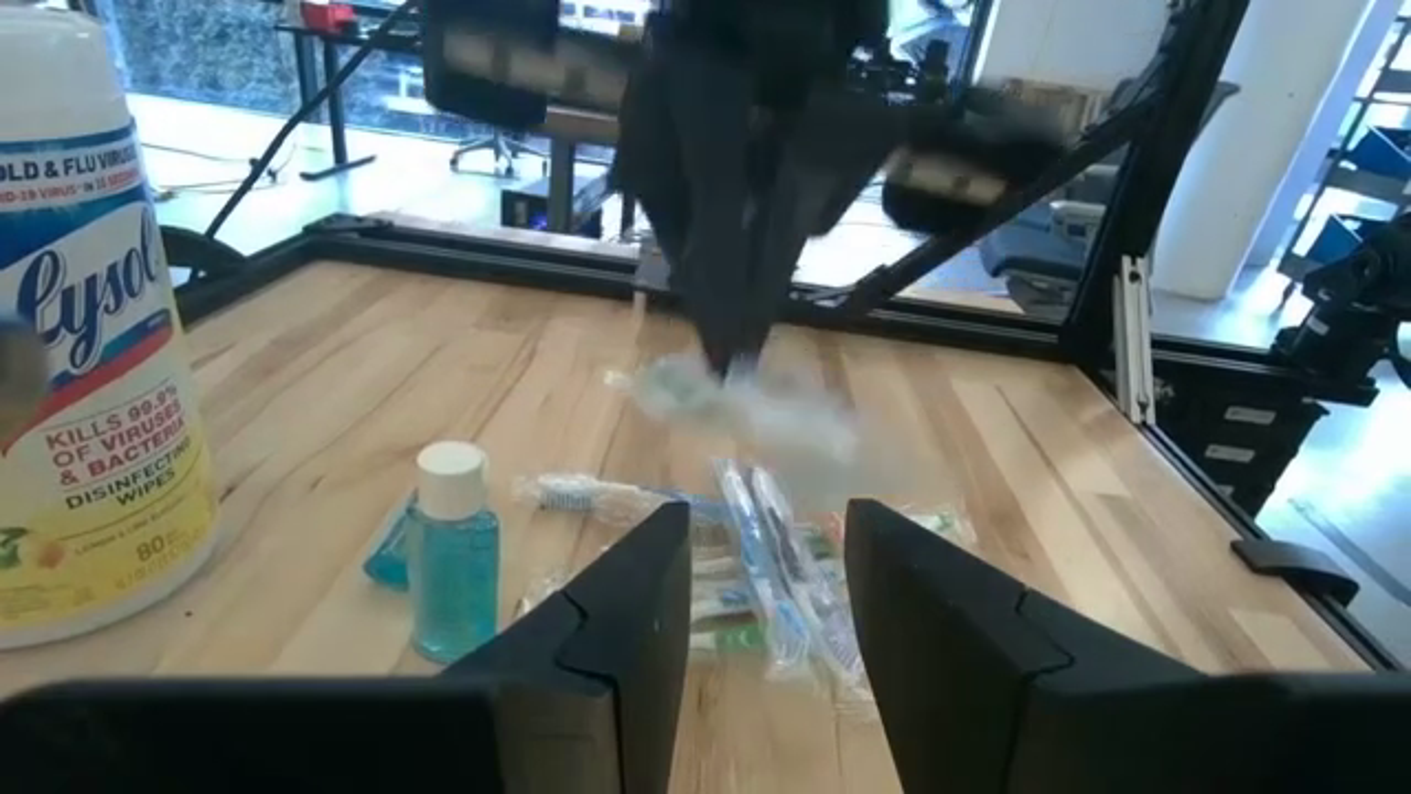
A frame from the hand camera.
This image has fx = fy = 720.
### narrower than 0.01 m, the white cap seen at <453, 459>? (Y/N)
N

### What distance is the white cap seen at <453, 459> from the camera at? Round it.
0.25 m

### How far off is the small blue bottle seen at <453, 526> from whoever took this picture? Round it.
0.25 m

